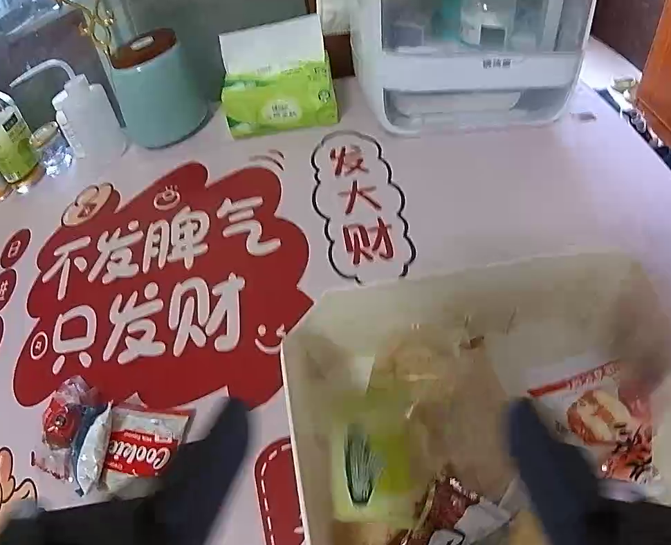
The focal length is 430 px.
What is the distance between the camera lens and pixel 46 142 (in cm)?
48.6

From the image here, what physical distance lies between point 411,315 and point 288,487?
0.145 meters

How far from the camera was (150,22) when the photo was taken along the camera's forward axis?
0.475 metres

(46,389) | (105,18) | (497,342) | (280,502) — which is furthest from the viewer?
(105,18)

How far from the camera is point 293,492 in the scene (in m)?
0.260

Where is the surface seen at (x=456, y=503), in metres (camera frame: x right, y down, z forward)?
(0.065, 0.127, 0.202)

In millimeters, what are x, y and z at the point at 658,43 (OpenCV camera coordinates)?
(1447, -1102, 1326)

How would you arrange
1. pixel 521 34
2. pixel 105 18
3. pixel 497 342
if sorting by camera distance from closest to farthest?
pixel 497 342
pixel 521 34
pixel 105 18

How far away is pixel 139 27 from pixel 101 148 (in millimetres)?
177

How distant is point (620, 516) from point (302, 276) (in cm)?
32.1

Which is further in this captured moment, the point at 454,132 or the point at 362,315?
the point at 454,132

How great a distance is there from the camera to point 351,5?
0.414 m

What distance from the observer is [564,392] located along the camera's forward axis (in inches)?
9.09

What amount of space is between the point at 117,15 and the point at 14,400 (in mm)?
490

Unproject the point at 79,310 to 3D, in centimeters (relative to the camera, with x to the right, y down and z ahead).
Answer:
(-25.6, 3.4, 36.9)

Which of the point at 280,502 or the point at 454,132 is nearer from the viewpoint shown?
the point at 280,502

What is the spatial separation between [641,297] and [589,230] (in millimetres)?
148

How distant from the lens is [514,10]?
1.138 ft

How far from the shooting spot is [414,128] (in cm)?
45.5

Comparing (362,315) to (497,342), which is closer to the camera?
(362,315)

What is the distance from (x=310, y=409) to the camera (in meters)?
0.245

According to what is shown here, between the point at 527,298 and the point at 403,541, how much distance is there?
0.180 m

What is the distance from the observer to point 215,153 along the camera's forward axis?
0.484 metres
